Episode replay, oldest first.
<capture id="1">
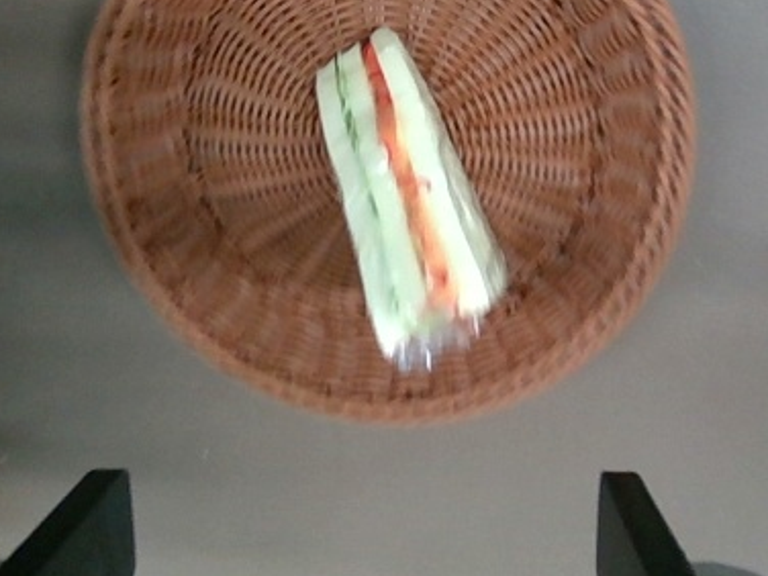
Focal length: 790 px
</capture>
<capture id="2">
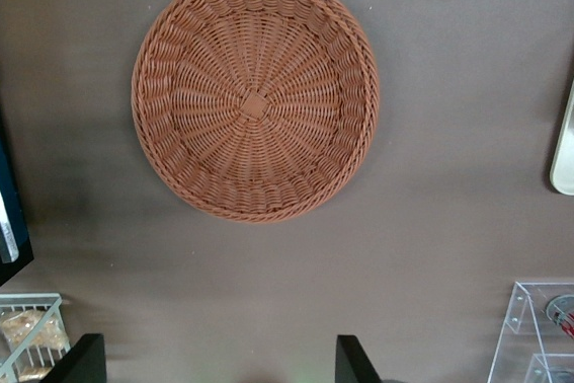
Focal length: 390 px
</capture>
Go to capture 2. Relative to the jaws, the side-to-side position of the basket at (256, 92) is 1.9 cm to the right.
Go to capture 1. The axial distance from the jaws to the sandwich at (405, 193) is 19.3 cm.
